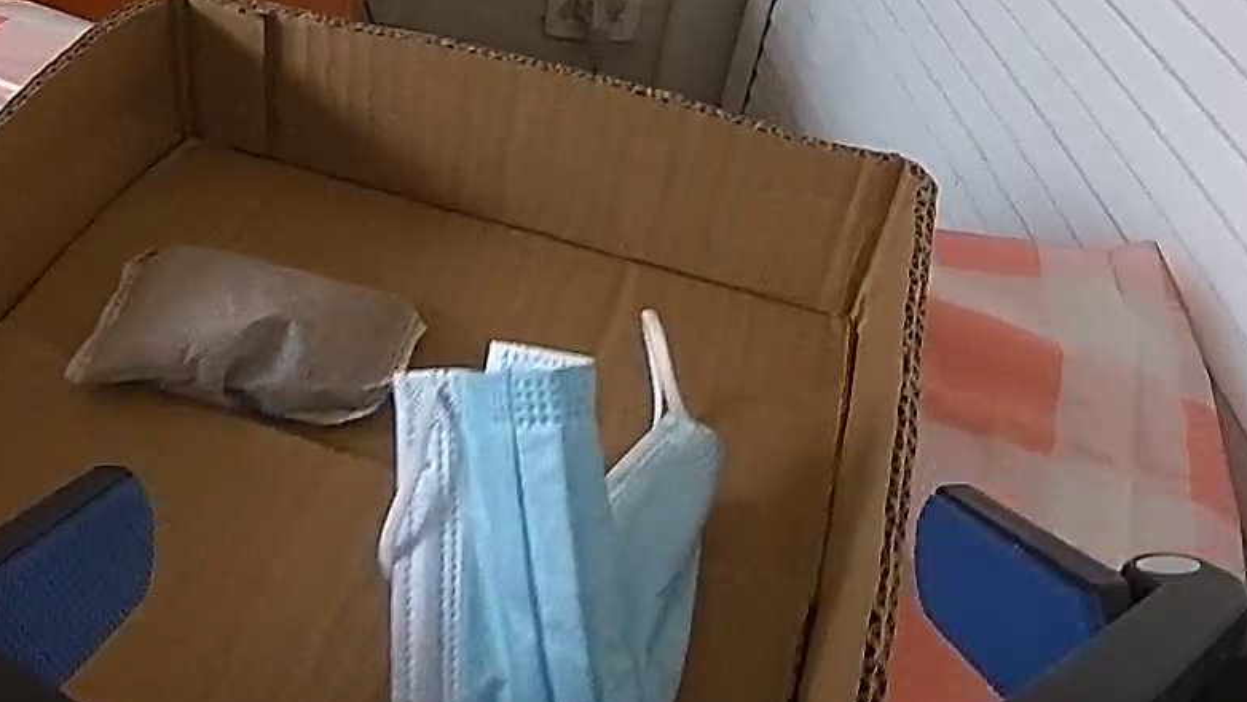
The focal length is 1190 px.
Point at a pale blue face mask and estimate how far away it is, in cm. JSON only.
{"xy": [538, 554], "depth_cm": 23.0}
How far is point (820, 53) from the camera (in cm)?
86.8
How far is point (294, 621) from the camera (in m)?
0.264
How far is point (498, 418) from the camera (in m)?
0.235
